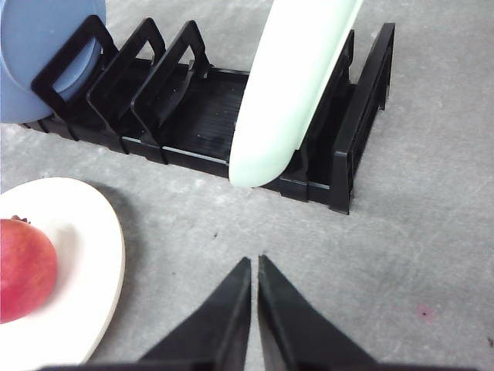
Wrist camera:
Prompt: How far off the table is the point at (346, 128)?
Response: 7.5 centimetres

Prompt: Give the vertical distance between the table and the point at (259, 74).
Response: 15.0 centimetres

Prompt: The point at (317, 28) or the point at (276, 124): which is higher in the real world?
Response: The point at (317, 28)

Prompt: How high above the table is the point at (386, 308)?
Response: 0.0 centimetres

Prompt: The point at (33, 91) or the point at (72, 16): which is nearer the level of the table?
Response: The point at (33, 91)

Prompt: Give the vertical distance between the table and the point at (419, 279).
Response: 0.0 centimetres

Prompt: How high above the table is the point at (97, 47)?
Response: 4.1 centimetres

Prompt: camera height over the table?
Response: 25.0 centimetres

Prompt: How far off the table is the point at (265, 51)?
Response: 15.7 centimetres

